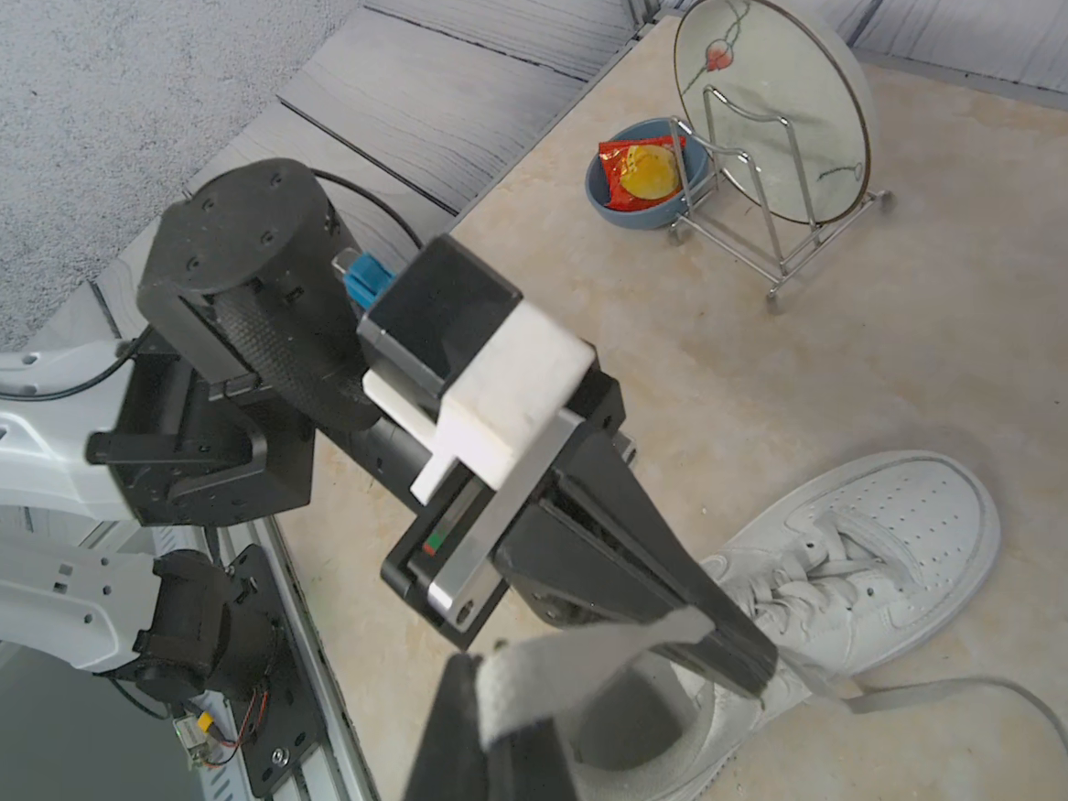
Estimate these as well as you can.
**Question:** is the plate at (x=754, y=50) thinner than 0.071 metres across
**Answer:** no

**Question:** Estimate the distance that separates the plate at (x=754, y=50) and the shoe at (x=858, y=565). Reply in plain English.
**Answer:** The 3D distance between the plate at (x=754, y=50) and the shoe at (x=858, y=565) comes to 0.306 metres.

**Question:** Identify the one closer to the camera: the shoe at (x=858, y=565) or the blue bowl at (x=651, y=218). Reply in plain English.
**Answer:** Measured from the camera, the closer of the shoe at (x=858, y=565) and the blue bowl at (x=651, y=218) is the shoe.

